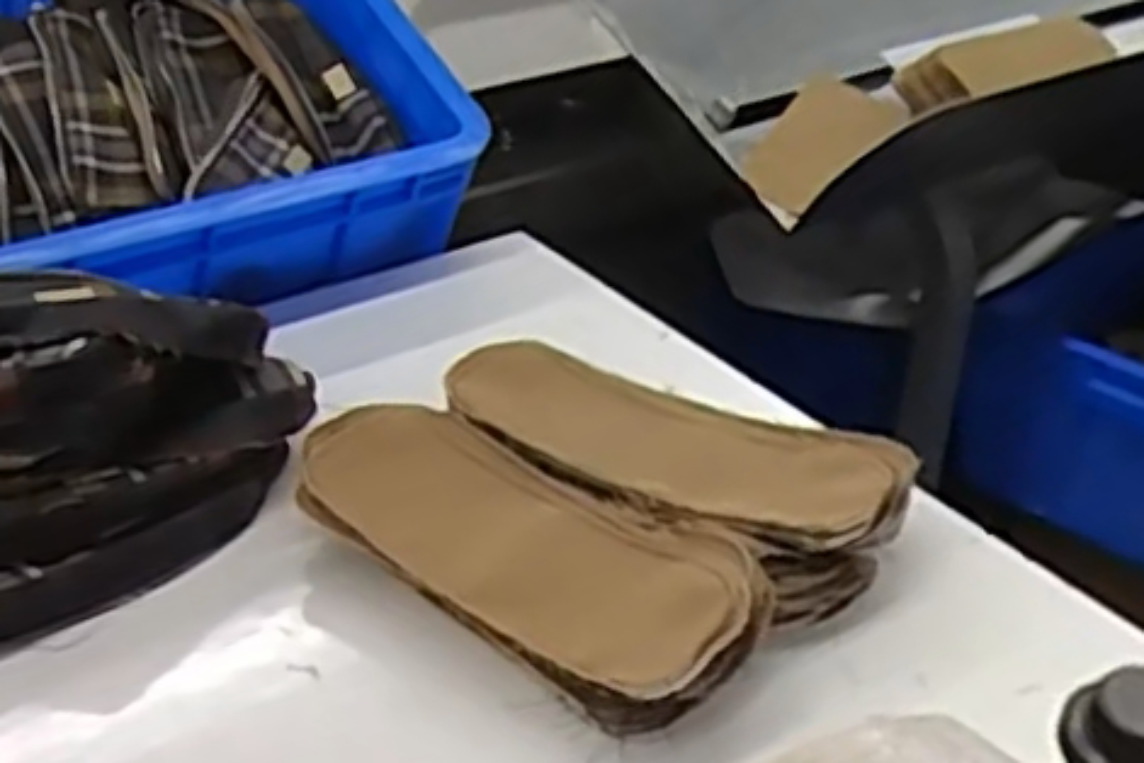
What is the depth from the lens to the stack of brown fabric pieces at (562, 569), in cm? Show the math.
Opposite edges: (347, 409), (725, 683)
Physical size across the line of sight: about 19.0 cm
Size in the image = sqrt((725 - 347)^2 + (683 - 409)^2) = 467 px
Focal length: about 1360 px
Depth = focal length * physical size / size in the image = 1360 * 19.0 / 467 = 55.3 cm
